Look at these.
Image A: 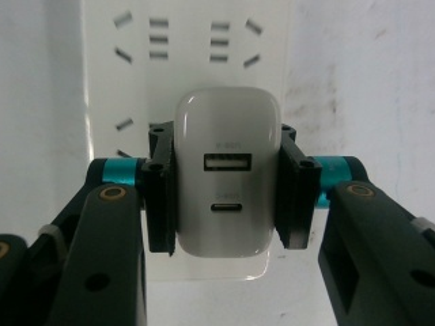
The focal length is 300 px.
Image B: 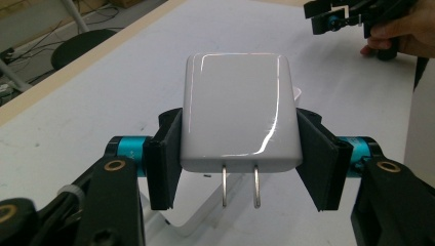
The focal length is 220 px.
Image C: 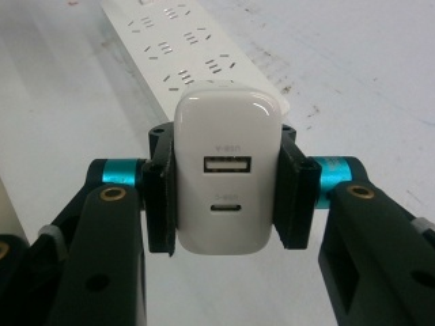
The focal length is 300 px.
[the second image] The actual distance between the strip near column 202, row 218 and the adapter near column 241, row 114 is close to 15 centimeters.
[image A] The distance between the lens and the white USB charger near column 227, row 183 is 10 centimeters.
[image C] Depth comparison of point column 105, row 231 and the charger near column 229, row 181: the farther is the charger near column 229, row 181.
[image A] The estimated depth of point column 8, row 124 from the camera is 14 centimeters.
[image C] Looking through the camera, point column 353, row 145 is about 24 centimeters away.
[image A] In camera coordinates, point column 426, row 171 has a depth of 19 centimeters.
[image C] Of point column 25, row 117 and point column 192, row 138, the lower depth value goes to point column 192, row 138.
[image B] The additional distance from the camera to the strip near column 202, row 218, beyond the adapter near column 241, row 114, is 12 centimeters.
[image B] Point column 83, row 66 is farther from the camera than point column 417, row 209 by 39 centimeters.
